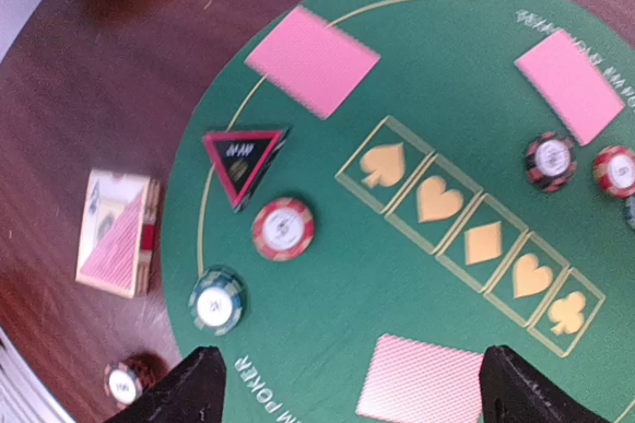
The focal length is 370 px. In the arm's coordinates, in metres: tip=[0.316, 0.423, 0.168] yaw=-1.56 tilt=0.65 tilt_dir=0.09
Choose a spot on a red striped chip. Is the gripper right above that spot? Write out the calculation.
Red striped chip: pixel (283, 226)
Going straight down, the gripper lands at: (367, 306)
Offset right in the image: about -0.054 m
Offset up in the image: about 0.055 m
Image right, in the arm's axes = (cos(yaw), sin(yaw)) = (cos(-1.56), sin(-1.56)) = (0.011, -1.000)
Image up, in the arm's axes = (-sin(yaw), cos(yaw)) = (1.000, 0.011)
Move = offset right * image right + offset up * image up = -0.054 * (0.011, -1.000) + 0.055 * (1.000, 0.011) = (0.054, 0.055) m
New position = tip + move = (0.316, 0.423) + (0.054, 0.055) = (0.370, 0.478) m
Distance to move = sqrt(0.054^2 + 0.055^2) = 0.077 m
Lined up (within 0.02 m)? 0.077 >= 0.02, so no
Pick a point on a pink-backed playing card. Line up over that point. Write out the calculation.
Pink-backed playing card: pixel (308, 57)
Going straight down, the gripper lands at: (367, 306)
Offset right in the image: about -0.041 m
Offset up in the image: about 0.186 m
Image right, in the arm's axes = (cos(yaw), sin(yaw)) = (cos(-1.56), sin(-1.56)) = (0.011, -1.000)
Image up, in the arm's axes = (-sin(yaw), cos(yaw)) = (1.000, 0.011)
Move = offset right * image right + offset up * image up = -0.041 * (0.011, -1.000) + 0.186 * (1.000, 0.011) = (0.186, 0.043) m
New position = tip + move = (0.316, 0.423) + (0.186, 0.043) = (0.502, 0.466) m
Distance to move = sqrt(0.186^2 + 0.043^2) = 0.191 m
Already lined up (within 0.02 m)? 0.191 >= 0.02, so no
